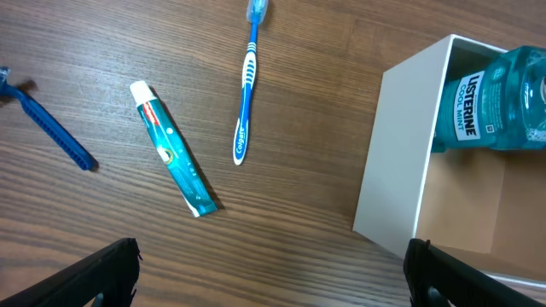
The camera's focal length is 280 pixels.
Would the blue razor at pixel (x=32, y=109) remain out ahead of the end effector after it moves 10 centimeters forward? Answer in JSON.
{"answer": true}
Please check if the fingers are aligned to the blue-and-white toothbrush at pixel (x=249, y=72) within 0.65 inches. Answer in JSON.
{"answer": false}
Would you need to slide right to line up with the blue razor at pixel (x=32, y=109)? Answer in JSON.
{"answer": false}
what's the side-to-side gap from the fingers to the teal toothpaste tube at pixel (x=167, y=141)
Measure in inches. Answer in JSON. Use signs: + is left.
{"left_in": 4.0}
